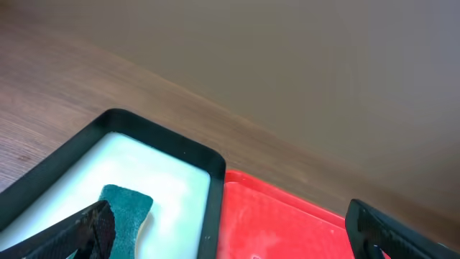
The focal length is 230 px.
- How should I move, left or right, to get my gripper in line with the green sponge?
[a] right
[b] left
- b
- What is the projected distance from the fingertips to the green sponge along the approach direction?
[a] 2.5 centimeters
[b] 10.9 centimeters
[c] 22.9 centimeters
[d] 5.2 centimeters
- b
